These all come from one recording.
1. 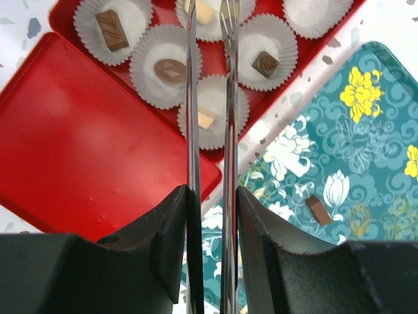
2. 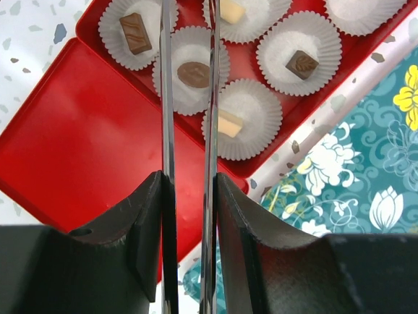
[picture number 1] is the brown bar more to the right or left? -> Left.
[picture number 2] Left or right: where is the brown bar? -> Left.
